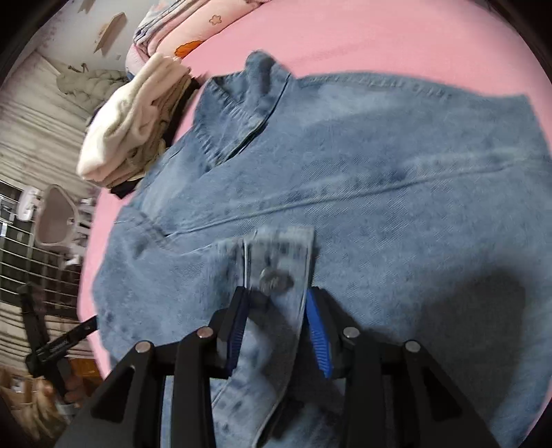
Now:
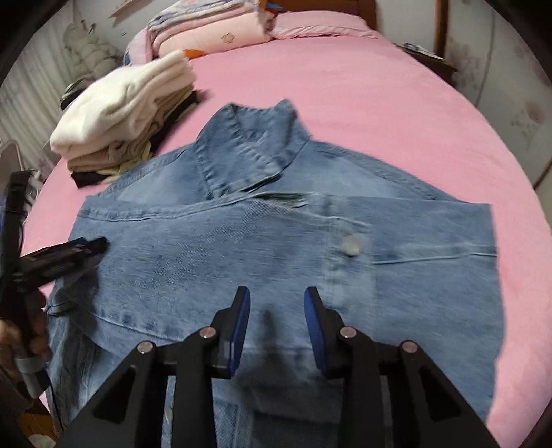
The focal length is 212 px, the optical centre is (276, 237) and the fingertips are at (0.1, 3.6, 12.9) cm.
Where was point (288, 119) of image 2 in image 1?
[261, 68]
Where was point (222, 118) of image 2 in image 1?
[209, 93]
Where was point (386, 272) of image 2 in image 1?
[396, 202]
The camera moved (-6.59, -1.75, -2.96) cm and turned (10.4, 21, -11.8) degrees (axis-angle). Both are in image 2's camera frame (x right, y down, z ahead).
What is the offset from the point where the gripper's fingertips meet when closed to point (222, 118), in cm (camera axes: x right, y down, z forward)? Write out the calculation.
Same point in image 1: (209, 93)
Lens distortion: large, but it has little effect on this depth
Corrected for the turn = (209, 93) rotated by (-10.4, -21, 11.8) degrees = (154, 106)
Shift in x = 154 - 222 = -68 px
Pixels from centre = 154 - 276 = -122 px
Depth = (focal length × move right - pixels from centre × move ahead) / shift = (212 × (-6.59) - (-122) × (-2.96)) / (-68) = (-1397.08 - 361.12) / (-68) = -1758.2 / (-68) = 25.9 cm
Right of the camera ≈ -7.8 cm
Down from the camera ≈ -17.0 cm
Offset = (right, down, depth) - fingertips = (-7.8, -17.0, 25.9) - (0.1, 3.6, 12.9) = (-7.9, -20.6, 13.0) cm
Between the fingers? no
